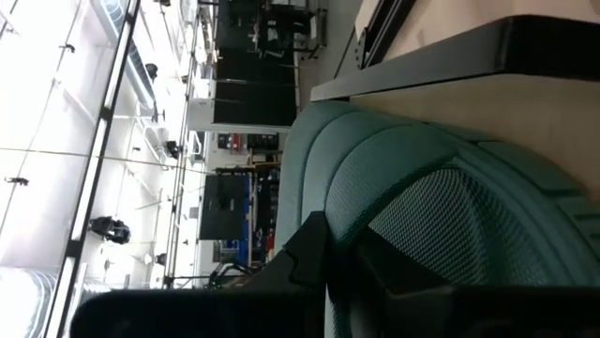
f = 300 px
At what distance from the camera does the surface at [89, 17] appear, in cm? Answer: 373.2 cm
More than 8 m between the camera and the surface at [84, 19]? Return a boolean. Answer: False
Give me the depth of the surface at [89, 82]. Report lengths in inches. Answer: 146.3 in
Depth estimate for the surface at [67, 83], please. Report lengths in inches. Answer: 133.1 in
